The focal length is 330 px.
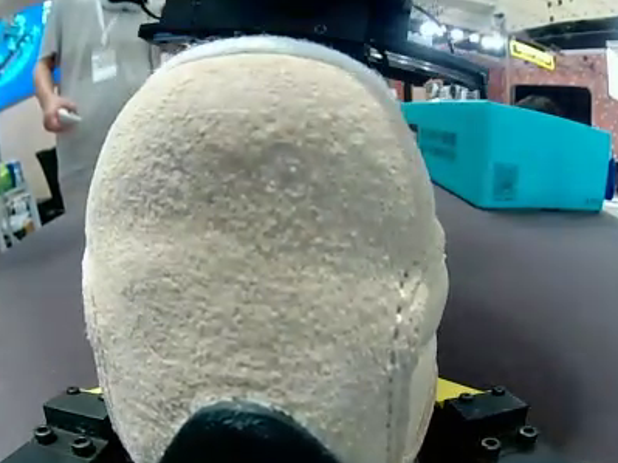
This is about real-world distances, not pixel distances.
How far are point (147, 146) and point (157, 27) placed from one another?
0.09 metres

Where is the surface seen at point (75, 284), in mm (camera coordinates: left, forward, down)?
(197, 222, 41)

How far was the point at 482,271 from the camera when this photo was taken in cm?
23.1

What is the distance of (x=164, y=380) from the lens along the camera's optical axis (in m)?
0.05

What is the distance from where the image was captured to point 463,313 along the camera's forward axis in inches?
7.18

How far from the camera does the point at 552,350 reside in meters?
0.14

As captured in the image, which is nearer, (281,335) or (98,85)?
(281,335)

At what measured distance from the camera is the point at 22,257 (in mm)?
277

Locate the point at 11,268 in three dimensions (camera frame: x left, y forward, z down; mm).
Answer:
(329, 248, 33)

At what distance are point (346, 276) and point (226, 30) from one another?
0.10m

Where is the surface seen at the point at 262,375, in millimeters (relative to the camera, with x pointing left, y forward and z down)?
(7, 47, 23)

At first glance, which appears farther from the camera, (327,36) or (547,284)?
(547,284)

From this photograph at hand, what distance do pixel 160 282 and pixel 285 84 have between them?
40 millimetres

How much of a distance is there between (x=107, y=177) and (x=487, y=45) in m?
6.15

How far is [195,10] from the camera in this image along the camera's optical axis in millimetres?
97

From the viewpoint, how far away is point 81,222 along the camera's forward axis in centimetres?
39.6

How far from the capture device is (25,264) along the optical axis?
0.26m

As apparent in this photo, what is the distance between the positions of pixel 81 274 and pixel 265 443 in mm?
277

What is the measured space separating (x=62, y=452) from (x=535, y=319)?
23.6 centimetres

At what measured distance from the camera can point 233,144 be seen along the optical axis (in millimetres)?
51

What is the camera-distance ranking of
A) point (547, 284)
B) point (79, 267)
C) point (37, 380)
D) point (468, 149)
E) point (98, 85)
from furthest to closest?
point (98, 85) > point (468, 149) > point (79, 267) > point (547, 284) > point (37, 380)

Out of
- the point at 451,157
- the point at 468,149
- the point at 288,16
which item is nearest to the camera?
the point at 288,16
